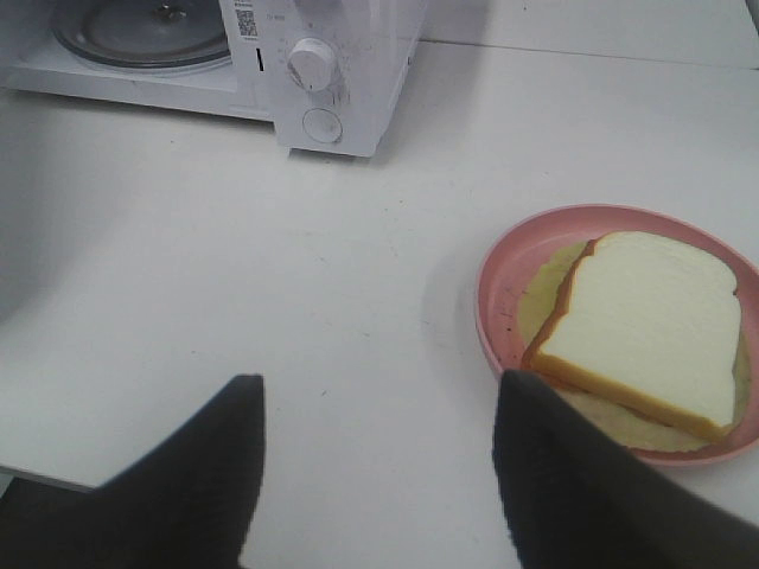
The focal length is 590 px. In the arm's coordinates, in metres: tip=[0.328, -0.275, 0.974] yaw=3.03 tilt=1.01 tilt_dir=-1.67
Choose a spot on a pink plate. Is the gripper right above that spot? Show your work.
Pink plate: pixel (505, 296)
Going straight down, the gripper lands: below the picture
Gap right in the picture ≈ 0.098 m
Gap up in the picture ≈ 0.196 m
Picture right, in the arm's axes = (cos(yaw), sin(yaw)) = (cos(3.03), sin(3.03)) = (-0.994, 0.111)
Picture up, in the arm's axes = (-sin(yaw), cos(yaw)) = (-0.111, -0.994)
Move = gap right * picture right + gap up * picture up = 0.098 * (-0.994, 0.111) + 0.196 * (-0.111, -0.994) = (-0.119, -0.184) m
Goal = tip + move = (0.328, -0.275) + (-0.119, -0.184) = (0.209, -0.459) m
Length of the move = sqrt((-0.119)^2 + (-0.184)^2) = 0.219 m
Lined up (within 0.02 m)? 0.219 >= 0.02, so no
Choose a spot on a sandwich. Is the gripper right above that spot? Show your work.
Sandwich: pixel (646, 327)
Going straight down, the gripper lands: below the picture
Gap right in the picture ≈ 0.168 m
Gap up in the picture ≈ 0.140 m
Picture right, in the arm's axes = (cos(yaw), sin(yaw)) = (cos(3.03), sin(3.03)) = (-0.994, 0.111)
Picture up, in the arm's axes = (-sin(yaw), cos(yaw)) = (-0.111, -0.994)
Move = gap right * picture right + gap up * picture up = 0.168 * (-0.994, 0.111) + 0.140 * (-0.111, -0.994) = (-0.183, -0.121) m
Goal = tip + move = (0.328, -0.275) + (-0.183, -0.121) = (0.145, -0.396) m
Length of the move = sqrt((-0.183)^2 + (-0.121)^2) = 0.219 m
Lined up (within 0.02 m)? 0.219 >= 0.02, so no
